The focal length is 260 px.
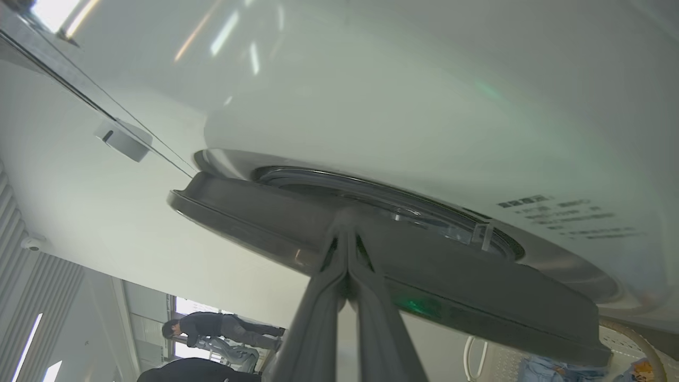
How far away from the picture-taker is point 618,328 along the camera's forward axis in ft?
1.073

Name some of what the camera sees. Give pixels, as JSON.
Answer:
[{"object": "washing machine door", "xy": [451, 287]}]
